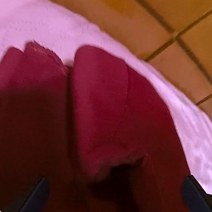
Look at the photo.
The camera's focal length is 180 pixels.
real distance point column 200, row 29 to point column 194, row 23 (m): 0.030
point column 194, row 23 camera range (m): 0.453
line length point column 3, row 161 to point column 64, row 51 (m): 0.207
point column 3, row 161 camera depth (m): 0.122
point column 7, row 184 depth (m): 0.114
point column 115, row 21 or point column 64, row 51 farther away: point column 115, row 21
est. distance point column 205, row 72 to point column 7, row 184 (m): 0.707
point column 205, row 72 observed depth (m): 0.609
